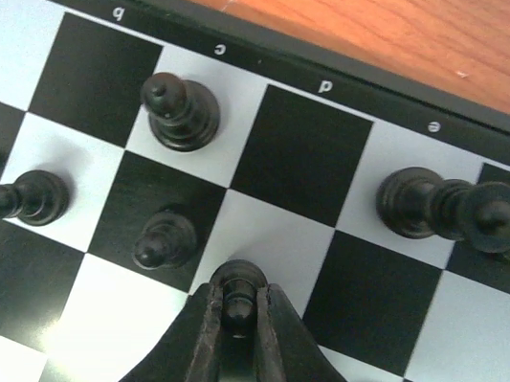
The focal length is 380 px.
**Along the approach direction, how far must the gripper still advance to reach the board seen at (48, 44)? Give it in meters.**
Around 0.043 m to go.

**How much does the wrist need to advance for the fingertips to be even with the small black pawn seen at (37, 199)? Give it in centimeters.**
1.2 cm from the fingertips.

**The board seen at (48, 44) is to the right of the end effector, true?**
No

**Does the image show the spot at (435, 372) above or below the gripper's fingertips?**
The spot at (435, 372) appears below the gripper's fingertips in the image.

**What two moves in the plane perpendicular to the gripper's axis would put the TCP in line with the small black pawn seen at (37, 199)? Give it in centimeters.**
Move 5.4 cm left and 2.2 cm up.

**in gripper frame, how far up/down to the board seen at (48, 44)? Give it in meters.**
Move the gripper 0.056 m up.

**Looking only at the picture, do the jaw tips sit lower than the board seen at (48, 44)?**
Yes.

